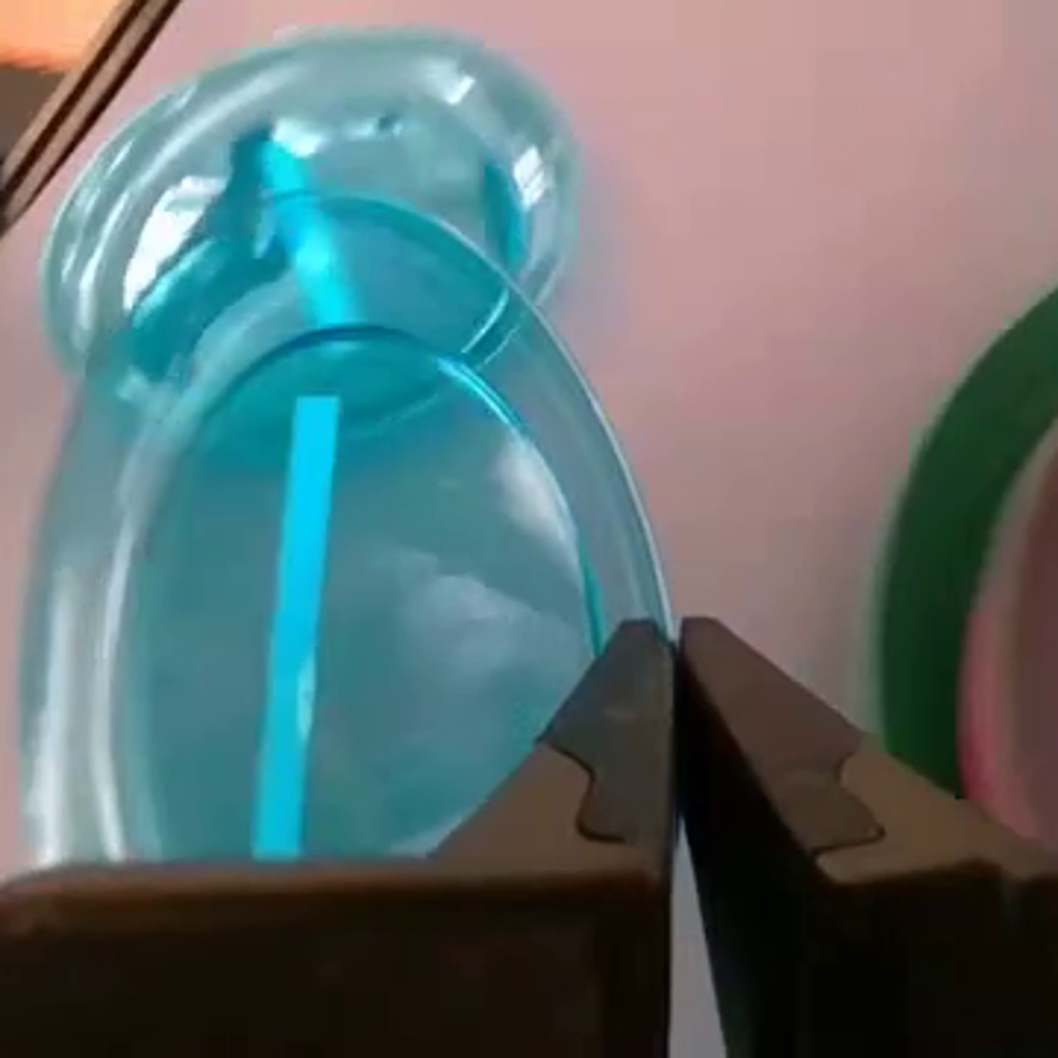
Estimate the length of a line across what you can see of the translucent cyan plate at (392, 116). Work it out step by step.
Actual span ≈ 17.2 cm
Edge pixels: (47, 253), (564, 130)
Apparent span = √((564 - 47)² + (253 - 130)²) = 531 px
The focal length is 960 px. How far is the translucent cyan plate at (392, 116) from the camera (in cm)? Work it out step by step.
Depth = focal length · actual span / apparent span = 960 · 17.2 / 531 = 31.1 cm
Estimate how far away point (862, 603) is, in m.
0.227
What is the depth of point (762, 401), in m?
0.256
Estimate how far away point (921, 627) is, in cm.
19.0
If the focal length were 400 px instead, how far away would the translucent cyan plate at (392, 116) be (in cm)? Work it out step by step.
Depth = focal length · actual span / apparent span = 400 · 17.2 / 531 = 13.0 cm
